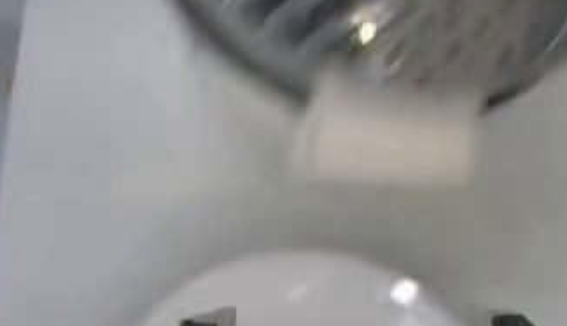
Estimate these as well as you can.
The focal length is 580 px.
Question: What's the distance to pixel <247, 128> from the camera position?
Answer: 47.3 centimetres

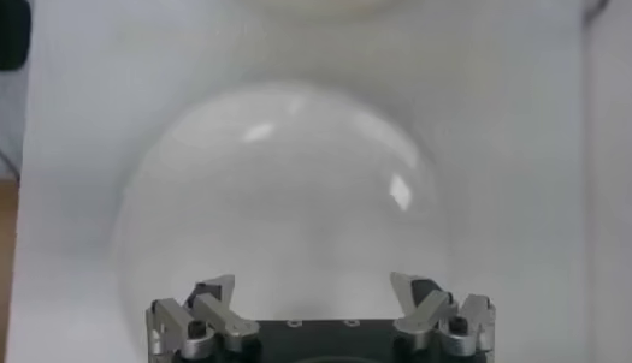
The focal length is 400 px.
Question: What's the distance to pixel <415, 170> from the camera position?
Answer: 39.8 centimetres

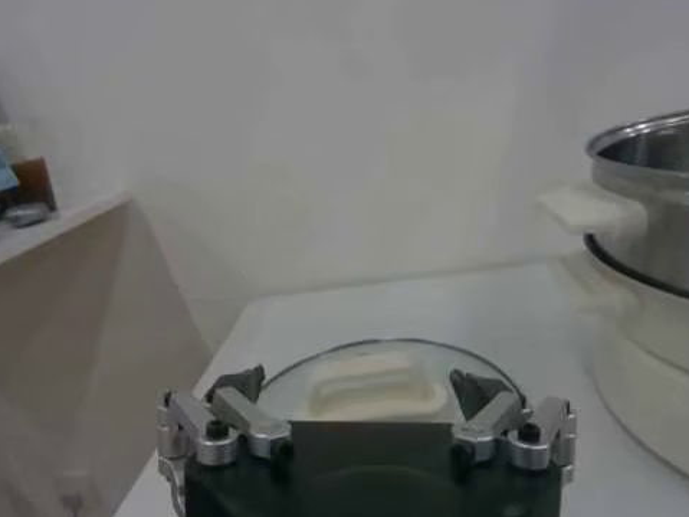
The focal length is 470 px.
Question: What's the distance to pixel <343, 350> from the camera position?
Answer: 56.4 centimetres

